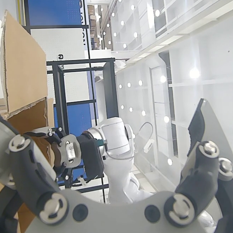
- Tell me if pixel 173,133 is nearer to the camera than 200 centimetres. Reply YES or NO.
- NO
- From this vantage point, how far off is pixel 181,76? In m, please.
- The camera sees pixel 181,76 at a depth of 4.114 metres.
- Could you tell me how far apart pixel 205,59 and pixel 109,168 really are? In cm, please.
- The actual distance between pixel 205,59 and pixel 109,168 is close to 355.8 centimetres.
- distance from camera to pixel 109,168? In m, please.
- Relative to the camera, pixel 109,168 sits at a depth of 0.532 metres.
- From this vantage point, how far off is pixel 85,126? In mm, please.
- Pixel 85,126 appears at a camera distance of 3326 millimetres.
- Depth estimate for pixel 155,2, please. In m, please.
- The camera sees pixel 155,2 at a depth of 4.217 metres.
